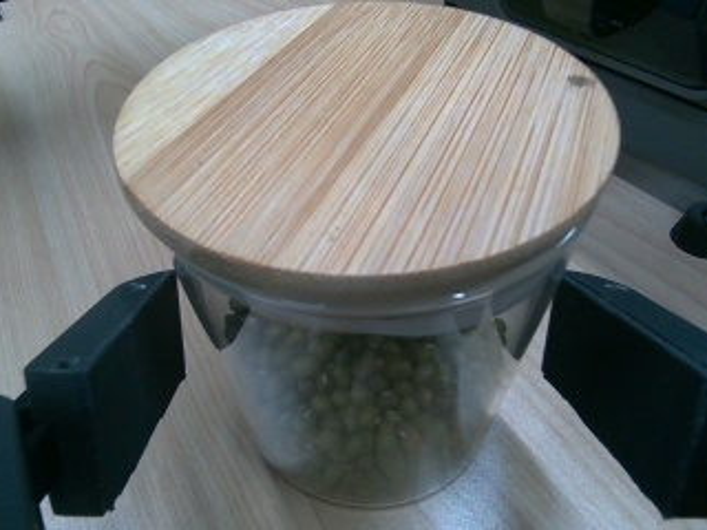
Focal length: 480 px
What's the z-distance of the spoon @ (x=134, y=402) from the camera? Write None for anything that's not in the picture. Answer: None
